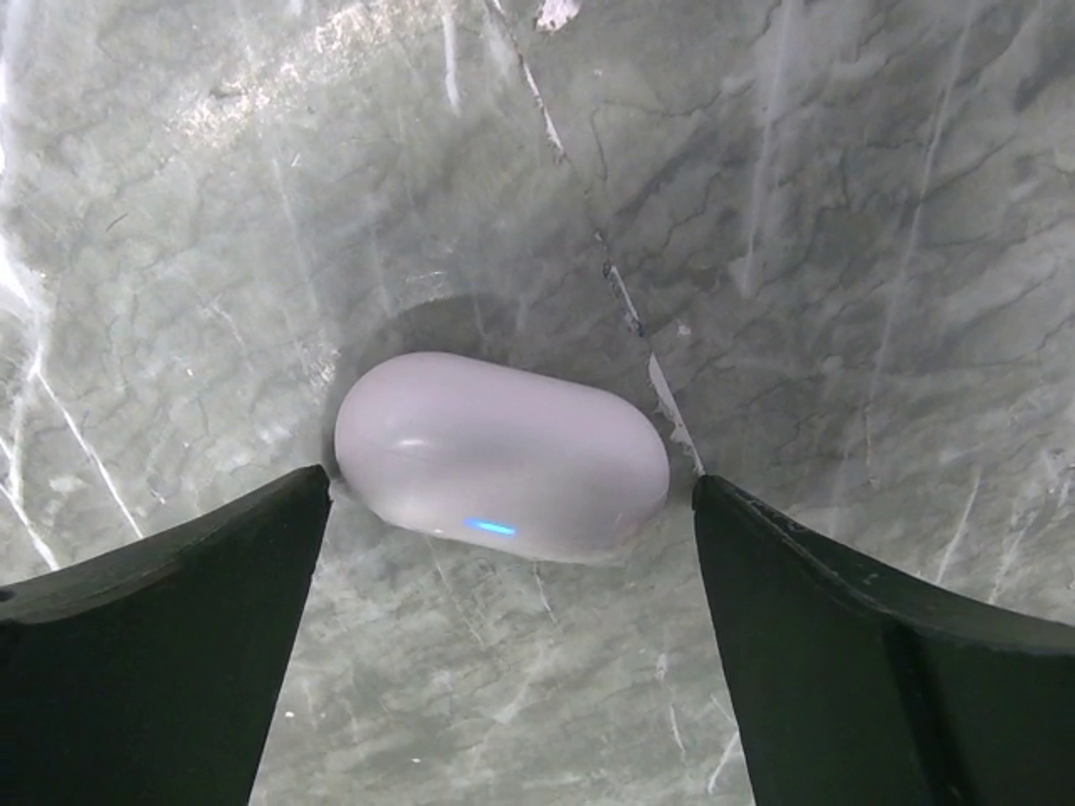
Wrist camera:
The true length of the white charging case, not its pixel size, is 2.7 in.
The span of the white charging case from edge to edge is 1.4 in.
The depth of the white charging case is 5.0 in.
